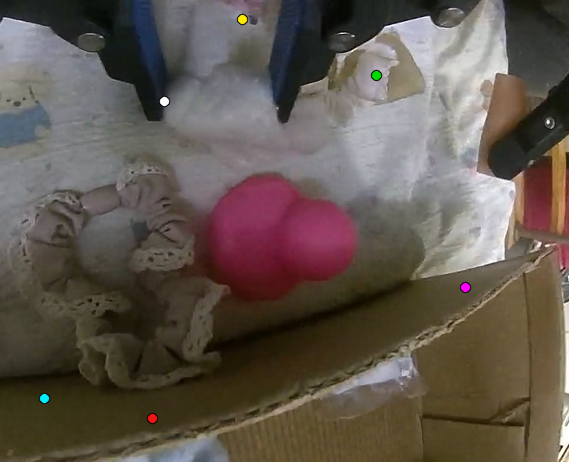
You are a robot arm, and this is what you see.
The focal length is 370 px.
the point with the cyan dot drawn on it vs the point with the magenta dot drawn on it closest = point with the cyan dot drawn on it
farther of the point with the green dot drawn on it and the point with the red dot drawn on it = point with the green dot drawn on it
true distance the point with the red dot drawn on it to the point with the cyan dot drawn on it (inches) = 1.5
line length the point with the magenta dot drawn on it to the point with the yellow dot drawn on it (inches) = 5.1
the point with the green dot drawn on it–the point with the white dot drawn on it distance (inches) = 3.4
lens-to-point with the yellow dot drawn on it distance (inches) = 4.9
